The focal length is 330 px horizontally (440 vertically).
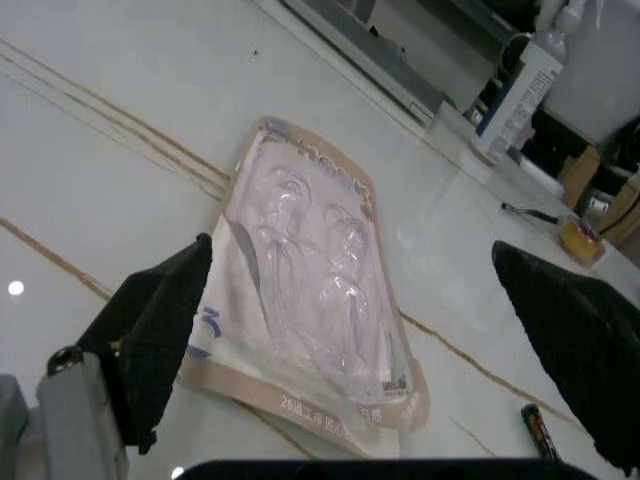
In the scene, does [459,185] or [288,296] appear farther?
[459,185]

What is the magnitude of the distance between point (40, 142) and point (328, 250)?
0.504ft

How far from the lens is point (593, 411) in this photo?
8.0cm

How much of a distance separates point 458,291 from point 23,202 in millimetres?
265

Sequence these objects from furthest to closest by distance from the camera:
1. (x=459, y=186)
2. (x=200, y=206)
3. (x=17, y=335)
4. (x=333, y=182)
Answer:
(x=459, y=186) > (x=333, y=182) > (x=200, y=206) > (x=17, y=335)

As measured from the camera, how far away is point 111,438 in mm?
62

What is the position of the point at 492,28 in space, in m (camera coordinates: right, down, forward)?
(0.977, -0.892, 1.796)

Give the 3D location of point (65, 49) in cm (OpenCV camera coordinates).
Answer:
(-16.1, -9.2, 20.5)

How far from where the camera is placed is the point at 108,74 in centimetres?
21.0

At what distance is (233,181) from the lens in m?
0.195

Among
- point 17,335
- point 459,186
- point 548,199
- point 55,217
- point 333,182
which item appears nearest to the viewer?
point 17,335

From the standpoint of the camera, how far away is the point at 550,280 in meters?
0.092

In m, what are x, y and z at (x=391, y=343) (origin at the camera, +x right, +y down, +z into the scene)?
(0.041, 0.042, 0.179)

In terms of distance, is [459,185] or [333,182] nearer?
[333,182]

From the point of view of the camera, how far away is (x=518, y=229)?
1.326 feet

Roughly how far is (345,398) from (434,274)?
0.131 meters

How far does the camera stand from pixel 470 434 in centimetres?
17.3

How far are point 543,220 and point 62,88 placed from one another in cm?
54.8

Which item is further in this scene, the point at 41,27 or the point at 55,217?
the point at 41,27

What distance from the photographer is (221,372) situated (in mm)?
129

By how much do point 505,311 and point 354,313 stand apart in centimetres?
16.2

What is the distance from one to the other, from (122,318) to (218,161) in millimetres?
145

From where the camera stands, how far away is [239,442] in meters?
0.121
